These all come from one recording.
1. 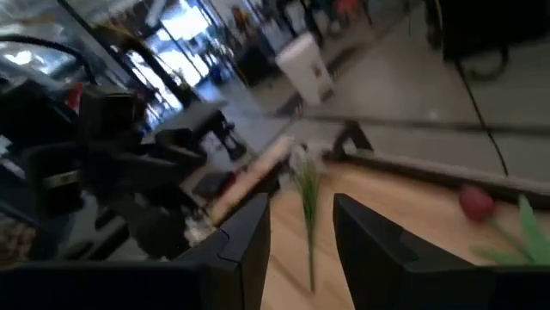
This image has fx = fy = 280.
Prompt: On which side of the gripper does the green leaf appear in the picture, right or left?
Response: Right.

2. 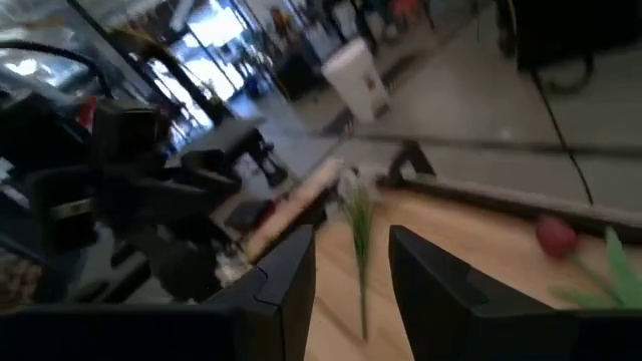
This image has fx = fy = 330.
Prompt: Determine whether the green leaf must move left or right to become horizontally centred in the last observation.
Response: Left.

